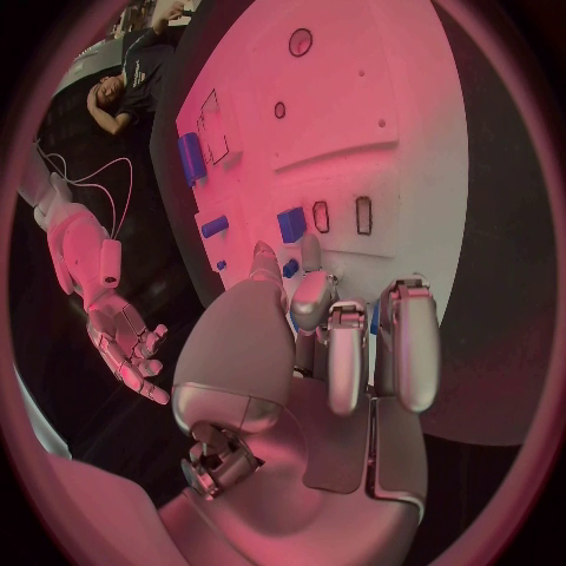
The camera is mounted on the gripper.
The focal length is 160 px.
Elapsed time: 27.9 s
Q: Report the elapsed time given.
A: 27.9 s
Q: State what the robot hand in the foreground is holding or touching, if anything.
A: Possibly a small blue piece; contact is unclear.
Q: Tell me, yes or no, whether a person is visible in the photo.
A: Yes, at the top left.
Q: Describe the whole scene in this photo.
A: A metallic robot hand reaches over a white table holding several blue pieces and pale sheets marked with dark outlines. Another robot hand is at the left, and a person in a dark shirt is near the top left. The view is round with dark edges and has a strong pink tint.
Q: How far is the small blue block at (291, 224) to the point at (288, 231) in mm?
A: Close to 5 mm.
